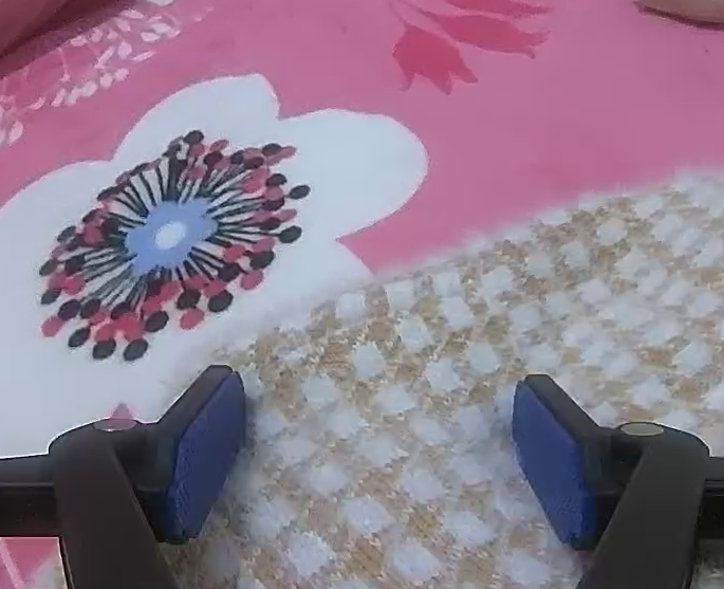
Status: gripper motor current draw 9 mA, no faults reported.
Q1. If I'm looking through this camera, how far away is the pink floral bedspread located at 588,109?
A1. Around 34.7 cm.

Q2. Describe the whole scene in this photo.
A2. A black gripper with two blue-padded fingers is open over a fuzzy tan and white checked cloth. Behind the cloth is a pink surface printed with a large white flower and other floral designs. Small parts of something skin-toned show at the top edge.

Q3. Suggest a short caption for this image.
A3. Open gripper above checked and floral fabrics

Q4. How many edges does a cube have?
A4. Twelve edges

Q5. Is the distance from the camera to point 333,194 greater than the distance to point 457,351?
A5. Yep

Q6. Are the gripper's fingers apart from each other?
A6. Yes, they are open.

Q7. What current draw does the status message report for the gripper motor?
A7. The gripper motor is drawing 9 mA.

